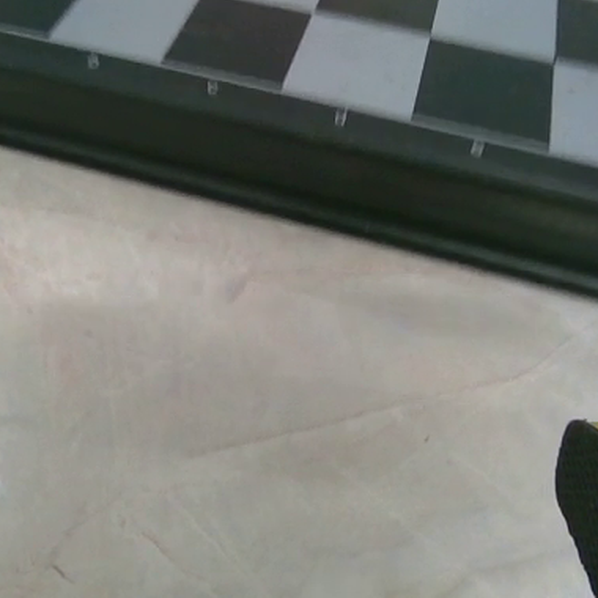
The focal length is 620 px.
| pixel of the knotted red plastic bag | not visible |
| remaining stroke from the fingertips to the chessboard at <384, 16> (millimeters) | 150 |
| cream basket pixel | not in this picture |
